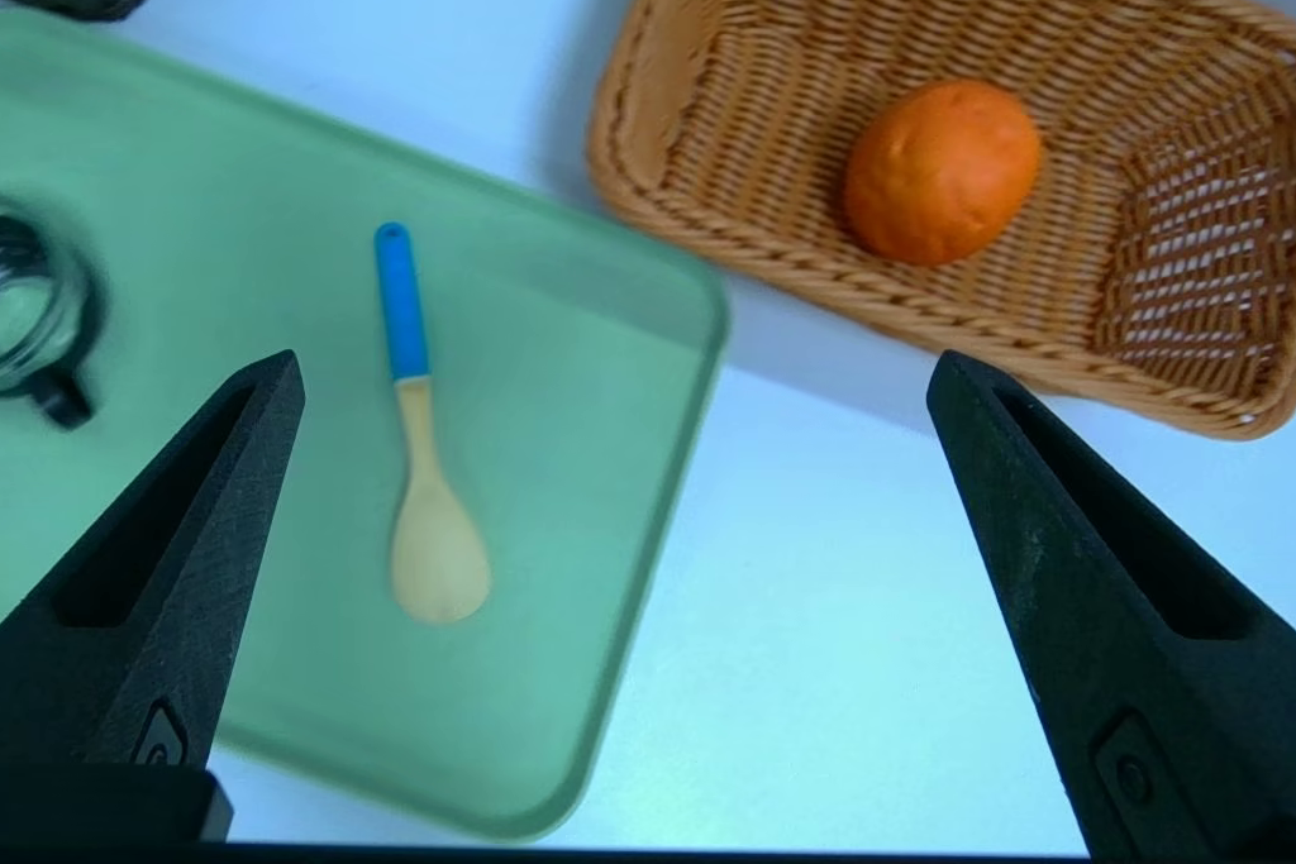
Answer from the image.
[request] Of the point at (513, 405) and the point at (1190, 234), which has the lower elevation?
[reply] The point at (513, 405)
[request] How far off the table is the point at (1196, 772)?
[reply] 293 mm
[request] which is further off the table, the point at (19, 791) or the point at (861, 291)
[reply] The point at (19, 791)
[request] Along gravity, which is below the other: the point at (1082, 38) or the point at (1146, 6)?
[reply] The point at (1082, 38)
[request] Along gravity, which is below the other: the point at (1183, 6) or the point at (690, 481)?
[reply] The point at (690, 481)
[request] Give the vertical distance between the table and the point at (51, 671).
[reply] 286 mm
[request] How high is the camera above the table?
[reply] 359 mm
